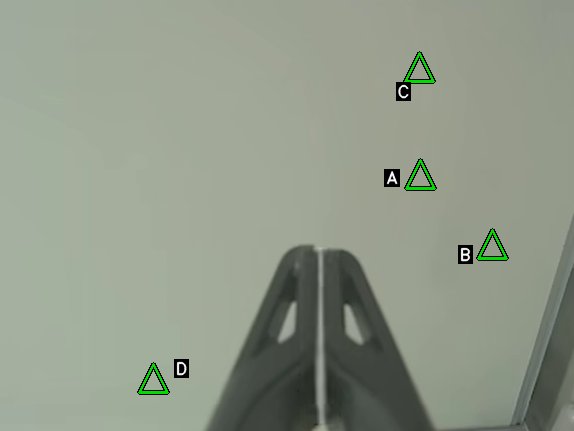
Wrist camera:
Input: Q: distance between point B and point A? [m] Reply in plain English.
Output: About 0.148 m, straight-line.
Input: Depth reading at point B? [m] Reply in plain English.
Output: 0.765 m, roughly.
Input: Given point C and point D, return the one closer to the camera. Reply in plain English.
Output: Point C is nearer.
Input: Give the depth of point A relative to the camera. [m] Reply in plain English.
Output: 0.707 m from the camera.
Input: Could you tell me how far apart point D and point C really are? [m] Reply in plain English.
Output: Estimated: 0.524 m.
